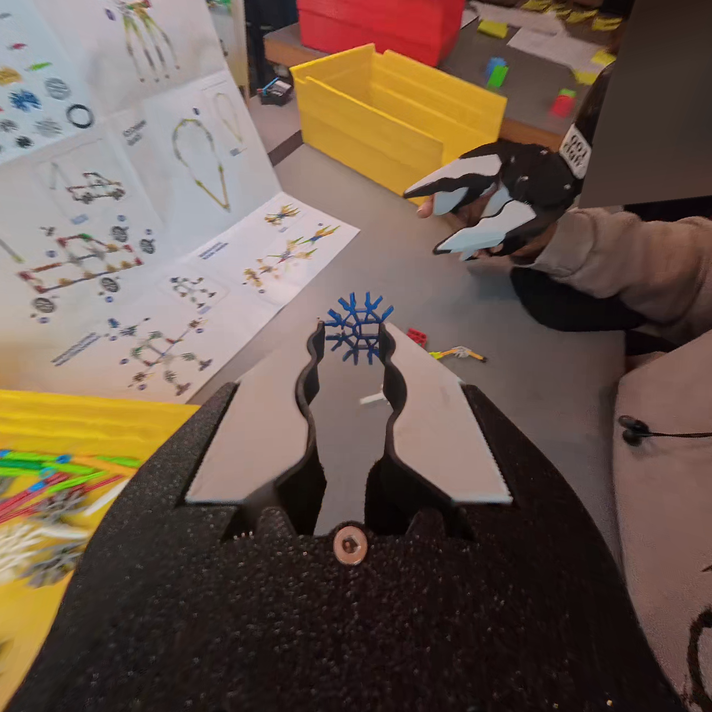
Can you tell me whether the spot at column 535, row 501 or the bench near column 520, row 404 is closer to the camera?
a: the bench near column 520, row 404 b: the spot at column 535, row 501
Answer: b: the spot at column 535, row 501
Farther one, the spot at column 557, row 68 or the spot at column 85, row 292?
a: the spot at column 85, row 292 b: the spot at column 557, row 68
Answer: b: the spot at column 557, row 68
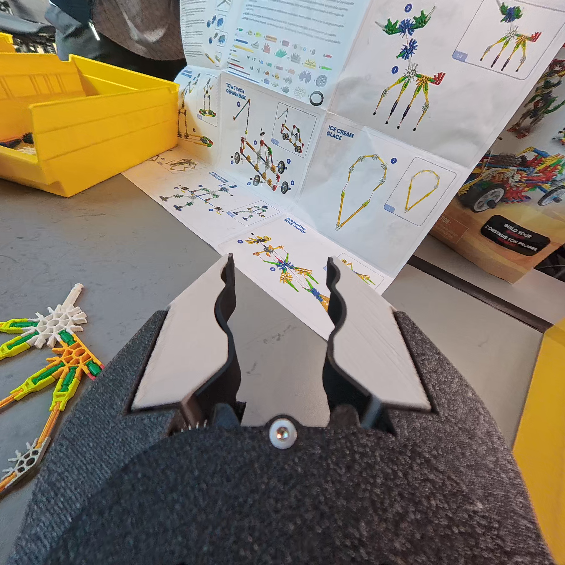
Can you tell me whether the grey table near column 107, row 244 or the folded instruction sheet near column 336, row 137 is closer to the camera?
a: the folded instruction sheet b: the grey table
Answer: b: the grey table
Farther one, the yellow bin near column 91, row 128 or the spot at column 204, row 316?
a: the spot at column 204, row 316 b: the yellow bin near column 91, row 128
Answer: b: the yellow bin near column 91, row 128
